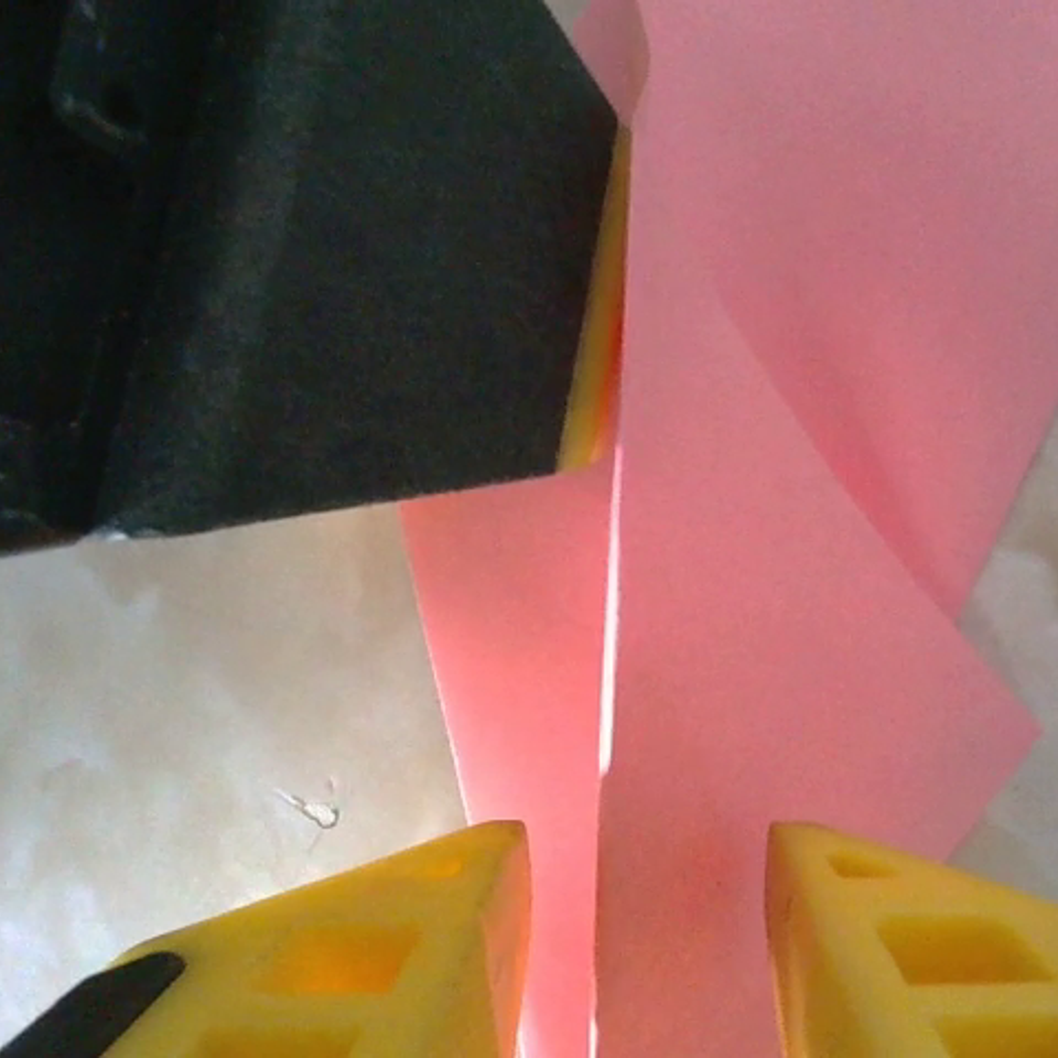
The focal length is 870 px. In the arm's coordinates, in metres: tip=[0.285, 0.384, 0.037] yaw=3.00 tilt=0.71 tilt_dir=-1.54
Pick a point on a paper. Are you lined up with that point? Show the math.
Paper: at (891, 197)
Where the gripper would land if lowered vertically: (670, 847)
Gap right in the image ≈ 0.035 m
Gap up in the image ≈ 0.095 m
Image right, in the arm's axes = (cos(yaw), sin(yaw)) = (cos(3.00), sin(3.00)) = (-0.990, 0.141)
Image up, in the arm's axes = (-sin(yaw), cos(yaw)) = (-0.141, -0.990)
Move = gap right × image right + gap up × image up = 0.035 × (-0.990, 0.141) + 0.095 × (-0.141, -0.990) = (-0.048, -0.089) m
New position = tip + move = (0.285, 0.384) + (-0.048, -0.089) = (0.237, 0.295) m
Length of the move = √((-0.048)² + (-0.089)²) = 0.101 m
Lined up (within 0.02 m)? 0.101 ≥ 0.02, so no
